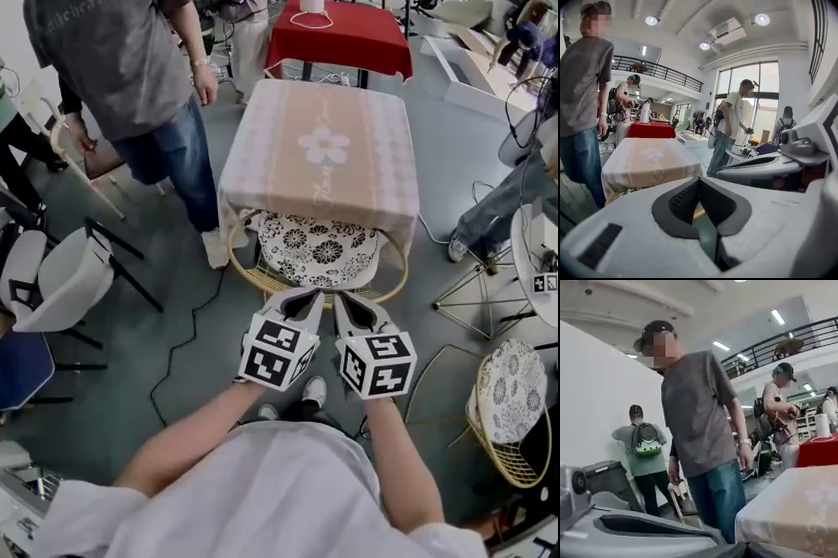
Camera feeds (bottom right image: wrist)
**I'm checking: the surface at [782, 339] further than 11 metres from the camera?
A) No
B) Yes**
A

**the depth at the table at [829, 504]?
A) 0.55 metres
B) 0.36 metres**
B

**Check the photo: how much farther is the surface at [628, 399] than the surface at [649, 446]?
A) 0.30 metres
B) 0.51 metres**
B

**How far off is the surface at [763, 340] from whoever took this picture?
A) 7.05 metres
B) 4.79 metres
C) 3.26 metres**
B

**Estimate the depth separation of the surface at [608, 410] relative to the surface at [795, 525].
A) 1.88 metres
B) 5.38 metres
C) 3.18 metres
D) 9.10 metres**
A

